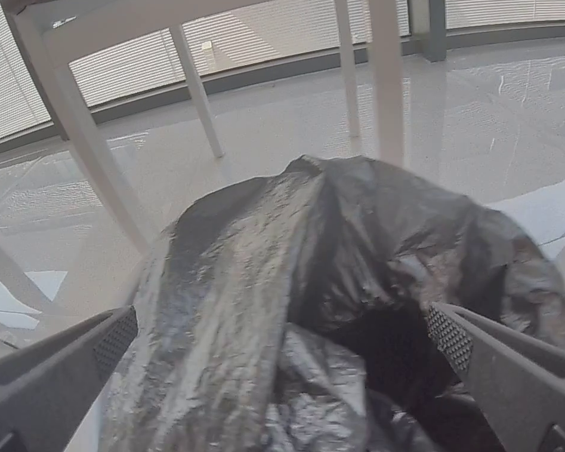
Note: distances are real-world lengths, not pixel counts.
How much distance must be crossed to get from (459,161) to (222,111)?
725 millimetres

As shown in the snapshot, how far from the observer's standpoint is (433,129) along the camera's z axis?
0.627m

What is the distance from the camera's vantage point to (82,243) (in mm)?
605

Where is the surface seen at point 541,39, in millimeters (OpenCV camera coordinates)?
(1104, -711, 884)

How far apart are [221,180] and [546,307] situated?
25.02 inches

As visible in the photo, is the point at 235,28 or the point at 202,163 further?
the point at 235,28

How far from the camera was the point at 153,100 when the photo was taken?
1.055 metres

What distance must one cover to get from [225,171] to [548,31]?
55.64 inches

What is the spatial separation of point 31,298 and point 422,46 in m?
1.347

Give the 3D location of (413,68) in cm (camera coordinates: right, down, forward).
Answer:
(45.0, -51.2, 89.2)

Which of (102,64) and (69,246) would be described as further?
(102,64)

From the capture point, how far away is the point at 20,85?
963mm

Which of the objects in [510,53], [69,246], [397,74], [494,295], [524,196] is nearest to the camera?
[494,295]

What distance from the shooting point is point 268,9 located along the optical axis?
0.919 meters

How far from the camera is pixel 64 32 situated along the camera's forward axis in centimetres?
20.7

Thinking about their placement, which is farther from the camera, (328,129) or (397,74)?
(328,129)

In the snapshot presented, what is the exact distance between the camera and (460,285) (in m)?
0.143

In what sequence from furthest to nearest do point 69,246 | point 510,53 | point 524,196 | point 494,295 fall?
point 510,53
point 69,246
point 524,196
point 494,295

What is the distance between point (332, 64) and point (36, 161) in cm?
120.2

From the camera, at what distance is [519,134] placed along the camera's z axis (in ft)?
1.787

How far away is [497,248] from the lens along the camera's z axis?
13.6 cm

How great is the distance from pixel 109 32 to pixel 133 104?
3.281 ft

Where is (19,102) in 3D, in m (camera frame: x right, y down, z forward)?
(-1.174, -0.484, 1.020)
